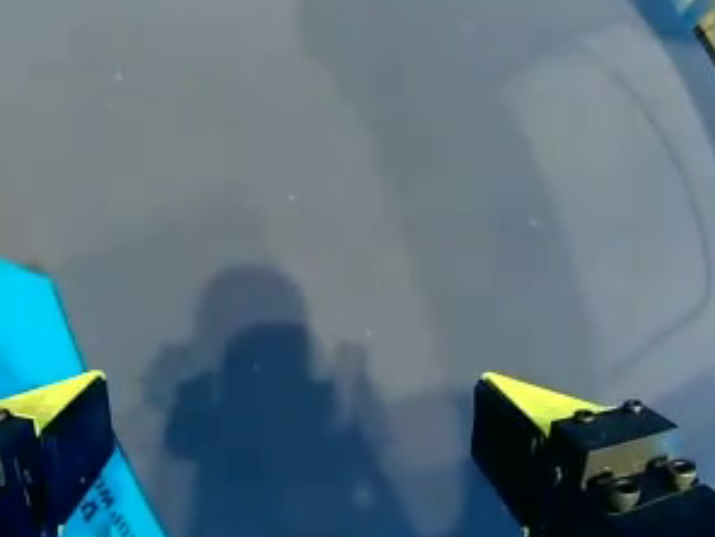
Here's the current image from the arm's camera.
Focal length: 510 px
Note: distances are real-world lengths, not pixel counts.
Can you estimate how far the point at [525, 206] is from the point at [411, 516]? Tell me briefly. Looks like 22.7 cm.
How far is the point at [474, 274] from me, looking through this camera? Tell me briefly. 34.1 cm from the camera.
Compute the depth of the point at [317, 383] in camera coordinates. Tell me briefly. About 31.3 cm from the camera.
